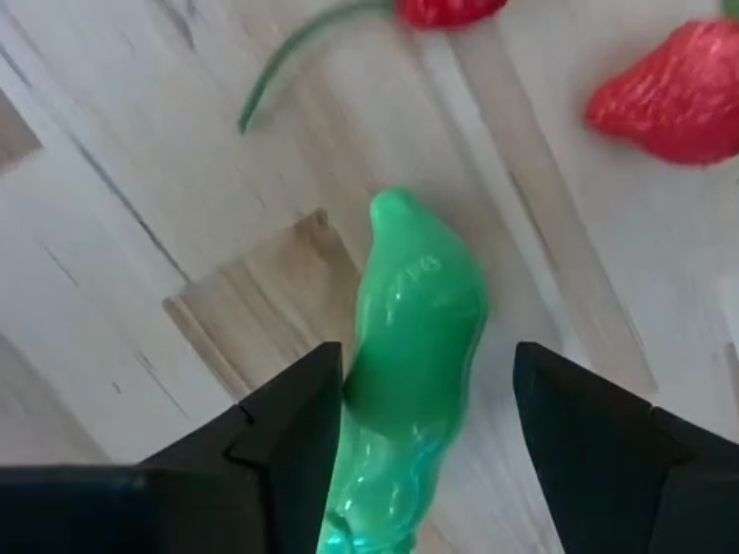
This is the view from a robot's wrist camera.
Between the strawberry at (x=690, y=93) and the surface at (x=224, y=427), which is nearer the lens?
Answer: surface at (x=224, y=427)
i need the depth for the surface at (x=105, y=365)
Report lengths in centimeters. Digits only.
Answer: 11.8
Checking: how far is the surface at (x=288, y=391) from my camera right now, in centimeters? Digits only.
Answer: 7.9
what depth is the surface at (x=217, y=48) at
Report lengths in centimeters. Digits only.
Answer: 10.9
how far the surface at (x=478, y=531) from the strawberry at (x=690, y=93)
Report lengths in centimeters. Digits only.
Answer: 13.0
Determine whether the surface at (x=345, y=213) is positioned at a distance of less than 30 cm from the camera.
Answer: Yes.
